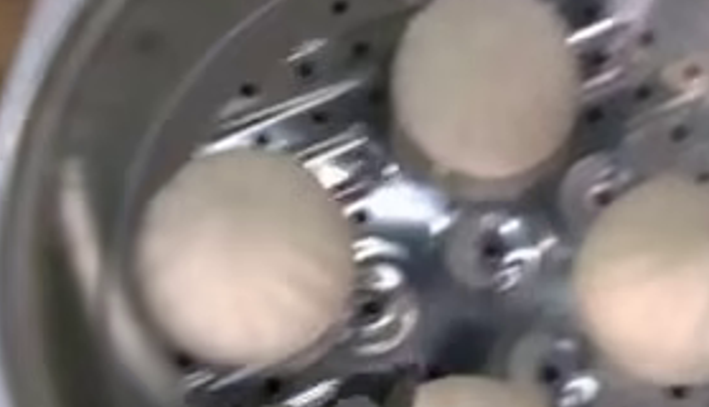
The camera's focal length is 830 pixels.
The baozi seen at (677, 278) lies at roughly 10.7 in from the camera.
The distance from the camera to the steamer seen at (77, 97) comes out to 11.8 in.
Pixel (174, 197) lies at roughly 11.9 in from the camera.
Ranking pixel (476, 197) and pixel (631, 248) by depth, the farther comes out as pixel (476, 197).
